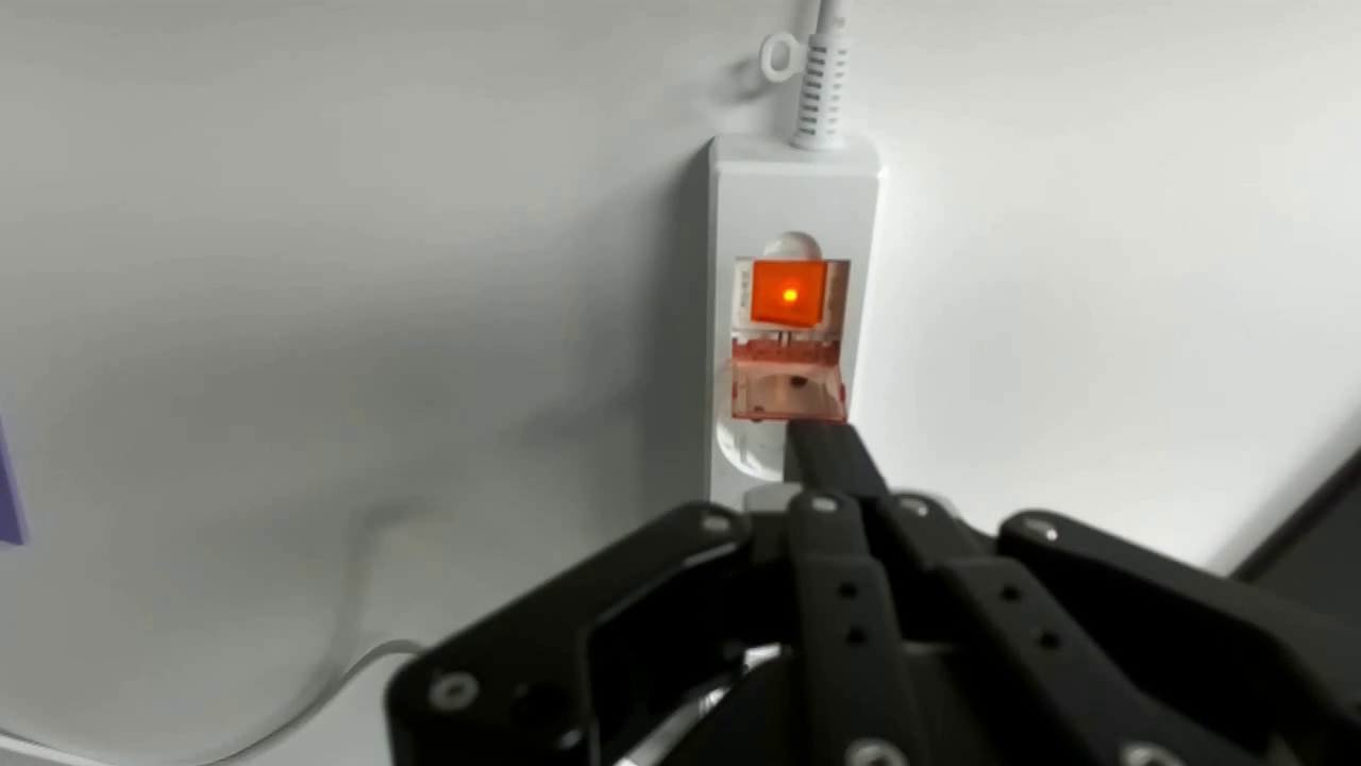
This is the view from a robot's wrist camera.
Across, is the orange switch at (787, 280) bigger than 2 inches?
No

